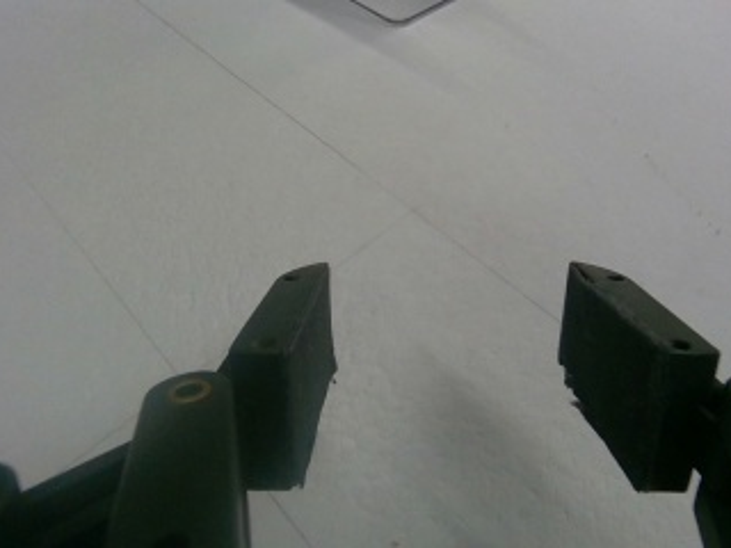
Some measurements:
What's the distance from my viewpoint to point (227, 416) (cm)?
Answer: 6.5
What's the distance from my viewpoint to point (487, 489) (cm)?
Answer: 12.5
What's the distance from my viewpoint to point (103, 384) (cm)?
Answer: 14.6
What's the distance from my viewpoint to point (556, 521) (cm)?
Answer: 12.0
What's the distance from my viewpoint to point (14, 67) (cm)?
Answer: 23.3
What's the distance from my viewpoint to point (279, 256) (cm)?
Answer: 16.8
